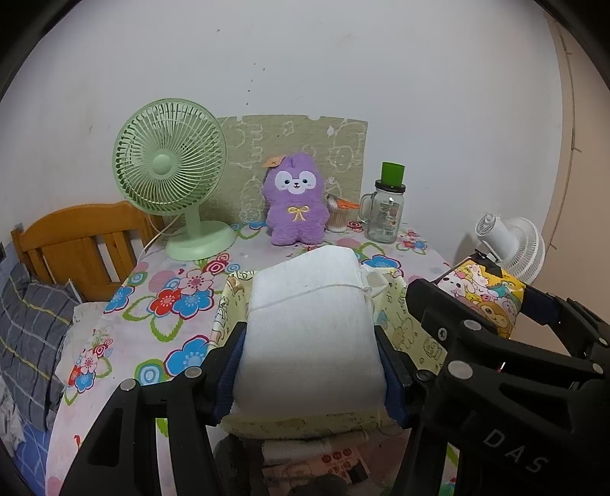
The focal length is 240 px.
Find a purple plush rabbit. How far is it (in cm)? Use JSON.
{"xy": [293, 188], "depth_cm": 48.6}
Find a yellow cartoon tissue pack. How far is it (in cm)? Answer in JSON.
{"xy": [477, 281], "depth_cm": 10.6}
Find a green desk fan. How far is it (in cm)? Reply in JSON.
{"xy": [170, 150], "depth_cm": 29.4}
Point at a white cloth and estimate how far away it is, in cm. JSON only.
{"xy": [310, 359], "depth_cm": 8.8}
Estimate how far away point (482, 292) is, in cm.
9.9
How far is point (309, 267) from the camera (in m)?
0.12
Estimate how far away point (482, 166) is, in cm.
59.1
